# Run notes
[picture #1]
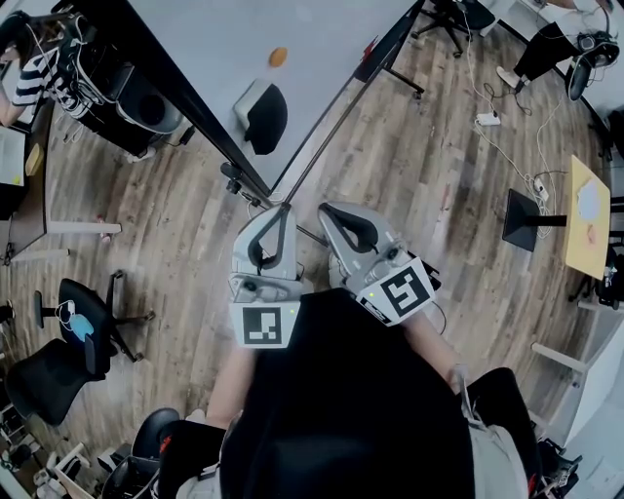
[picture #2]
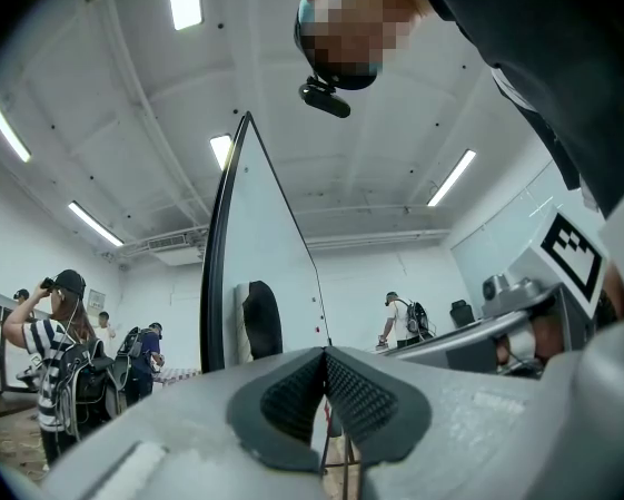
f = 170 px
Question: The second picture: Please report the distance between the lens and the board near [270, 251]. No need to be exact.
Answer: about 14 inches

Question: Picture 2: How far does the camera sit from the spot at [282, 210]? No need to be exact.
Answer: about 23 inches

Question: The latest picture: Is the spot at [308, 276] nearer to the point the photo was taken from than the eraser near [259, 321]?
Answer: no

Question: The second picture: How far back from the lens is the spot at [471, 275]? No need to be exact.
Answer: about 109 inches

